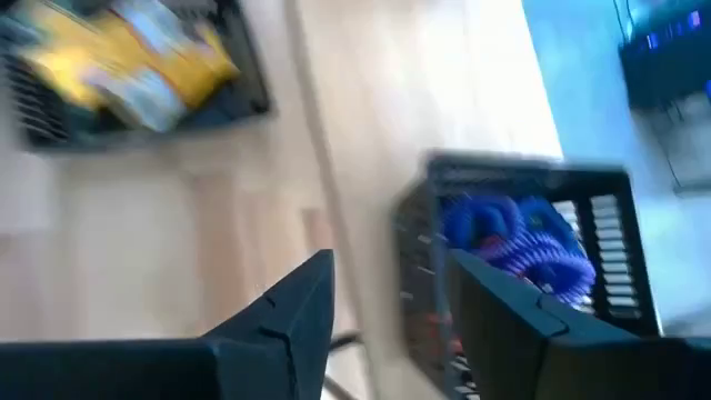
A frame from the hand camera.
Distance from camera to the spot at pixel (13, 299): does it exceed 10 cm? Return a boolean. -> true
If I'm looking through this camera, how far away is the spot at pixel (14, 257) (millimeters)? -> The spot at pixel (14, 257) sits about 236 mm away.
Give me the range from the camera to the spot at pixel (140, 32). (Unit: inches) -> The camera is 9.6 in from the spot at pixel (140, 32).
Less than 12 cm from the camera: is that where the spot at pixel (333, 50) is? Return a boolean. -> false
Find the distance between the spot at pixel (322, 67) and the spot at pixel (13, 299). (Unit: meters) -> It's about 0.249 m.
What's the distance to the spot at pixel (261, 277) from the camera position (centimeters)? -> Close to 30.4 cm.
